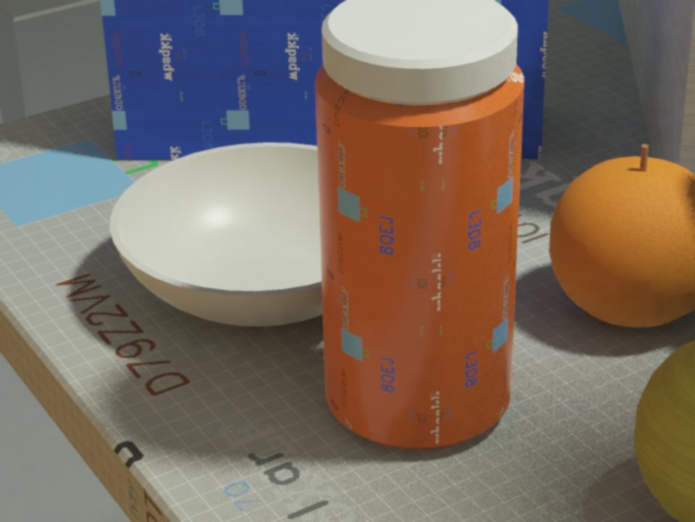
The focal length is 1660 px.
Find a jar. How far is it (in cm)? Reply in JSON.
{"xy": [418, 216], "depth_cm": 51.5}
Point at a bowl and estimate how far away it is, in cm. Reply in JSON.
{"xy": [228, 233], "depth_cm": 68.6}
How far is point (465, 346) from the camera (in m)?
0.545
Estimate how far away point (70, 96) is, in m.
2.307
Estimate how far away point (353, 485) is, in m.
0.556
